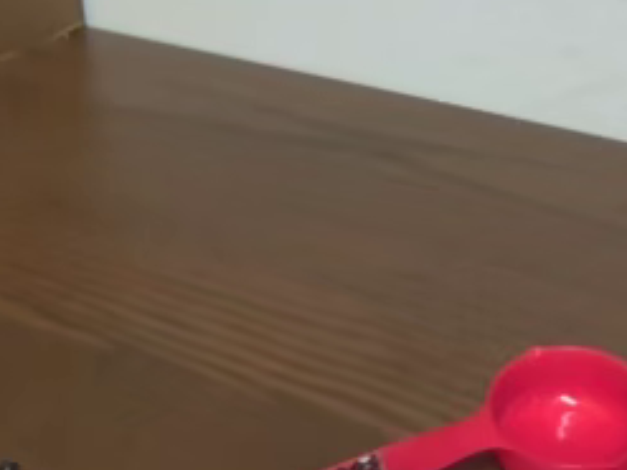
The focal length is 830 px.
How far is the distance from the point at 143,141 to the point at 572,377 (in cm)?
34.1

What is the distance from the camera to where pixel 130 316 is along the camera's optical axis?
0.404 meters

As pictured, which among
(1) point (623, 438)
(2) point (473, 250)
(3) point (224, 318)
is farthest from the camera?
(2) point (473, 250)

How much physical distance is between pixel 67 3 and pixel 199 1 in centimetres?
11.9

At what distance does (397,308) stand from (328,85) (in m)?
0.290

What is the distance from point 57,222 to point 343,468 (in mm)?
247

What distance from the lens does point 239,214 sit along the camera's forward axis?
1.584ft

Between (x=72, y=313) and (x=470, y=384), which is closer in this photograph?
(x=470, y=384)

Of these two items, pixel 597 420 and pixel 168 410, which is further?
pixel 168 410

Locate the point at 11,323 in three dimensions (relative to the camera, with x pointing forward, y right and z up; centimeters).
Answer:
(39.9, -13.4, -4.0)

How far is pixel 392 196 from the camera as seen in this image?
0.501 m

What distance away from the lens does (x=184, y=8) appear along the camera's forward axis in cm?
68.1

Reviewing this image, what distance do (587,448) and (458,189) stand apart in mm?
226

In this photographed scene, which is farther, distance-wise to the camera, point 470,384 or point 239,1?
point 239,1

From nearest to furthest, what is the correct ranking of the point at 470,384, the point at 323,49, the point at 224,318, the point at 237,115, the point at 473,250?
1. the point at 470,384
2. the point at 224,318
3. the point at 473,250
4. the point at 237,115
5. the point at 323,49

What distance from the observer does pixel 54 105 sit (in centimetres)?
61.3

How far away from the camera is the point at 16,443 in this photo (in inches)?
13.19

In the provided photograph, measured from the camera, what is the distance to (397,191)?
0.507 metres

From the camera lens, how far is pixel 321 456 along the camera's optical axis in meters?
0.325

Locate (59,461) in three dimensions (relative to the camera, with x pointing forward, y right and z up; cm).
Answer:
(32.7, -9.3, -8.5)

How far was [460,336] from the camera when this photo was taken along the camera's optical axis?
0.386m

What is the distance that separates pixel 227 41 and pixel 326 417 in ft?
1.352

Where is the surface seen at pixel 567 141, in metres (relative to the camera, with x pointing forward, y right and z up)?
(0.571, 0.182, 0.067)
